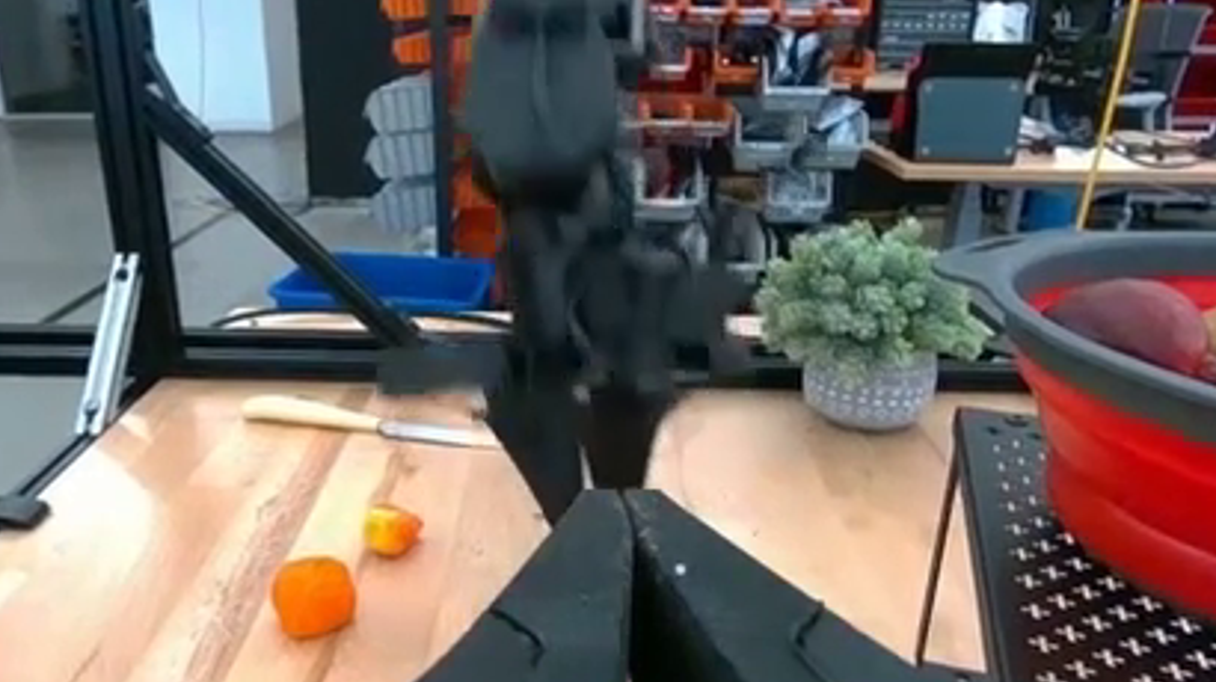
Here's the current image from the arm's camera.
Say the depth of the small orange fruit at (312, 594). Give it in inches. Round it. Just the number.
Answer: 19
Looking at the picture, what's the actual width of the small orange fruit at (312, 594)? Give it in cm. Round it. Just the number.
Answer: 4
